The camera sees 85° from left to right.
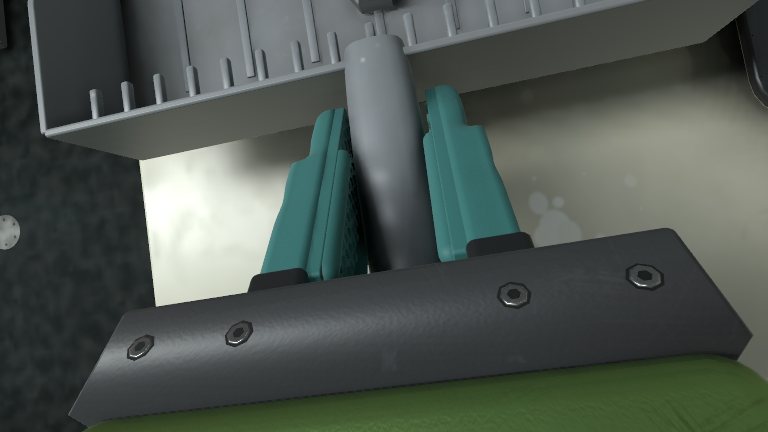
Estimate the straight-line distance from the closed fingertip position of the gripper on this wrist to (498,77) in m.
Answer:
0.05

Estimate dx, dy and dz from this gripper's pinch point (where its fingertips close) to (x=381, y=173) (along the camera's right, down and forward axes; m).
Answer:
(-0.004, 0.017, -0.029)

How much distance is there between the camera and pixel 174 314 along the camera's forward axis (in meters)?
0.07

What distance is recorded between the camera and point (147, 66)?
195mm

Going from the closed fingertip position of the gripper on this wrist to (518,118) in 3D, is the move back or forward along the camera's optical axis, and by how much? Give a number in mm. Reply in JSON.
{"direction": "forward", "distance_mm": 60}

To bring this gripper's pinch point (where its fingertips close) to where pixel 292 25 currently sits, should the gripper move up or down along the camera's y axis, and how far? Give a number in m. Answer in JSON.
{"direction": "up", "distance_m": 0.054}

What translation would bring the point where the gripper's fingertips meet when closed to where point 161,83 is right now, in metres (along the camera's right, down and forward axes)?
(-0.079, -0.016, -0.007)

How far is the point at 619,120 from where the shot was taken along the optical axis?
0.666 feet

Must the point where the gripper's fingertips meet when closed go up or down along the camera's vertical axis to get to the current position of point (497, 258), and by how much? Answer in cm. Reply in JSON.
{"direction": "down", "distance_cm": 3.6}

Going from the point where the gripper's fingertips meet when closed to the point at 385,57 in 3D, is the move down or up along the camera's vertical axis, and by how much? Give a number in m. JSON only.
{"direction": "up", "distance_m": 0.018}

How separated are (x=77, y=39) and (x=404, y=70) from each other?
0.14 m

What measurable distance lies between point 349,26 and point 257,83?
0.207 ft

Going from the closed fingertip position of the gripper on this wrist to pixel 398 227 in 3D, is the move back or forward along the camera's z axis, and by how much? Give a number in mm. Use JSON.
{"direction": "back", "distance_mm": 31}

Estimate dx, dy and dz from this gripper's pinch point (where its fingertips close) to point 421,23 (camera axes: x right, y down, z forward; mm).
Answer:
(12, -51, 25)

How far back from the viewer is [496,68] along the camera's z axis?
153mm

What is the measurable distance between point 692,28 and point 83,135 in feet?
0.72

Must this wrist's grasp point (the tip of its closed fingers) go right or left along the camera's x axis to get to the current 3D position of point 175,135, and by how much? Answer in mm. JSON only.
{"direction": "left", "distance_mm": 87}

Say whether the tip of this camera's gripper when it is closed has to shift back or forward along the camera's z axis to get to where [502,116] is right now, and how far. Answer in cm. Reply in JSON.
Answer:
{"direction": "forward", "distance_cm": 6.1}

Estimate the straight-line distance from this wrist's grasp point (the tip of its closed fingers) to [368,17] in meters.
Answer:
0.06

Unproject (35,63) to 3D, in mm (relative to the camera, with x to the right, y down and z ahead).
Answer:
(-125, -55, 151)
